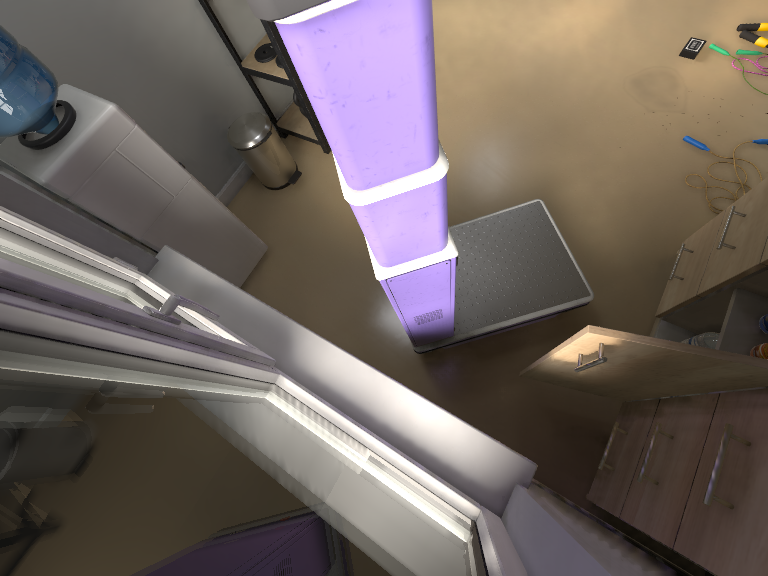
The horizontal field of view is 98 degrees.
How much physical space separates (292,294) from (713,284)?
170.3cm

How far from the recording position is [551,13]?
7.202ft

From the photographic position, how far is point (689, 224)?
1550 millimetres

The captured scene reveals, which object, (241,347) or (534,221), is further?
(534,221)

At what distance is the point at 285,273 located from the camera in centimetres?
185.9

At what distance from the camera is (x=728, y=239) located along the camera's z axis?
1.111 m

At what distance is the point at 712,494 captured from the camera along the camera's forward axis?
0.653 metres

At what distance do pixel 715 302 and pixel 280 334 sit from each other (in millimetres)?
1412

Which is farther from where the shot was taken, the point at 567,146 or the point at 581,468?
the point at 567,146

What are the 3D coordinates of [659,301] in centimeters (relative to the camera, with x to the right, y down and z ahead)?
(119.1, 5.8, 145.7)

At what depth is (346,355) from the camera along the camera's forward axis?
3.203ft

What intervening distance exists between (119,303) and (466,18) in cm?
278.4

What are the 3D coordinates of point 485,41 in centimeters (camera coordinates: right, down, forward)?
(66.7, -162.0, 221.5)

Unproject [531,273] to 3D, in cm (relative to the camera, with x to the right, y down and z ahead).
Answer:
(61.8, -6.1, 141.1)

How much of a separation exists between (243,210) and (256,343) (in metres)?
1.310

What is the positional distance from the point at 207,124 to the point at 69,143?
911 mm

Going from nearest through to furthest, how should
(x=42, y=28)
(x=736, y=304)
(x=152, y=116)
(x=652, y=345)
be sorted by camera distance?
(x=652, y=345) → (x=736, y=304) → (x=42, y=28) → (x=152, y=116)

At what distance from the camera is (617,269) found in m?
1.537

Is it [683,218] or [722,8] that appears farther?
[722,8]

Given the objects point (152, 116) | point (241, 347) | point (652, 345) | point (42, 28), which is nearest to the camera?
point (652, 345)

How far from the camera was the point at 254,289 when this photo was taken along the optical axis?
6.098ft

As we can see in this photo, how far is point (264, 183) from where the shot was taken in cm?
205.2

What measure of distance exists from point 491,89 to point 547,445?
1.975 metres
